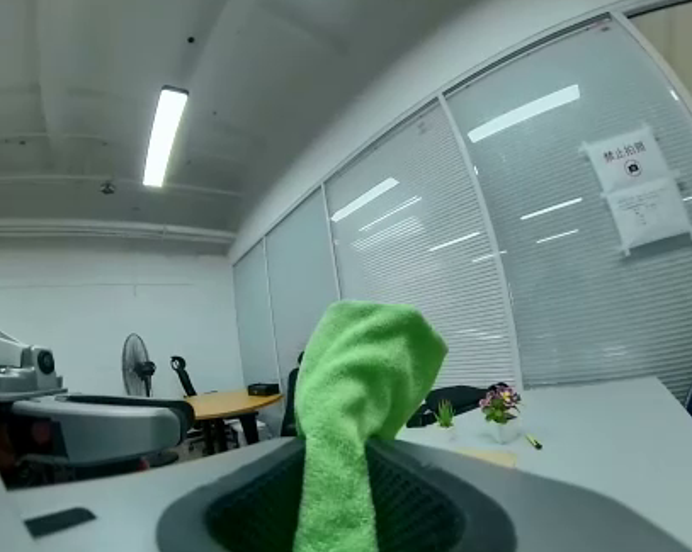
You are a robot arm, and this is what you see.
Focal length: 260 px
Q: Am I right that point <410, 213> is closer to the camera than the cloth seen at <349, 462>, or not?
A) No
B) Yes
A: A
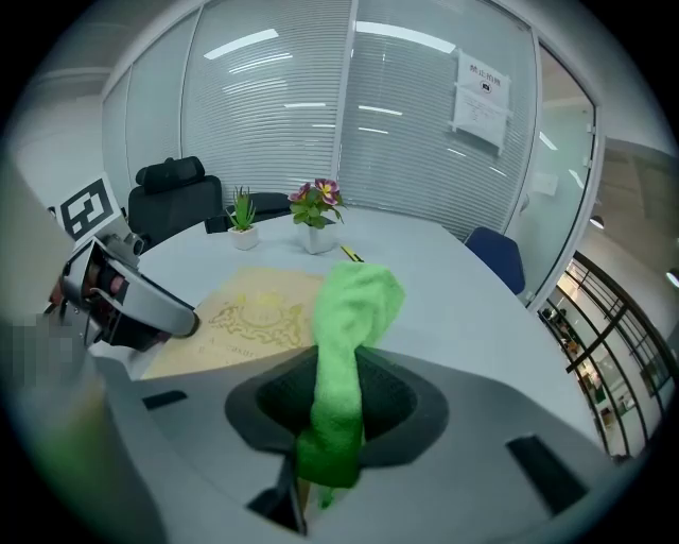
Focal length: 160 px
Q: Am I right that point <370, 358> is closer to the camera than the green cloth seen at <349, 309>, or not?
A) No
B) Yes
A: B
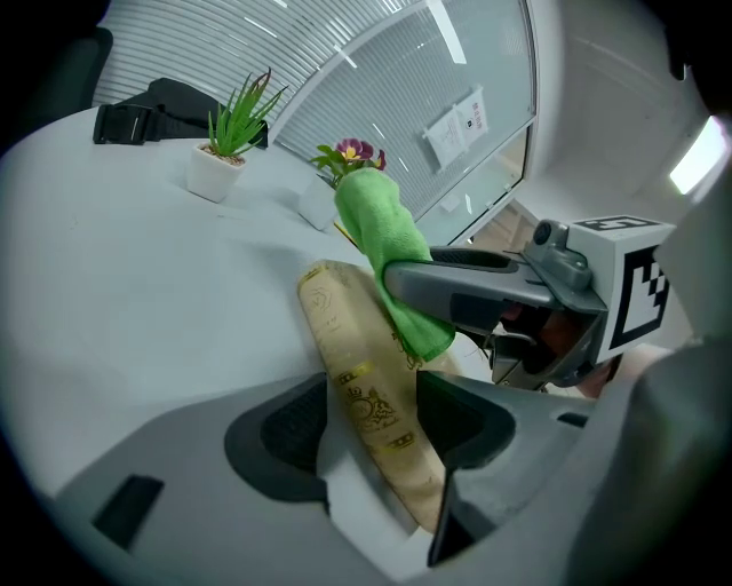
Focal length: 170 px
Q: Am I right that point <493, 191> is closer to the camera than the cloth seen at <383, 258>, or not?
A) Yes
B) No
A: B
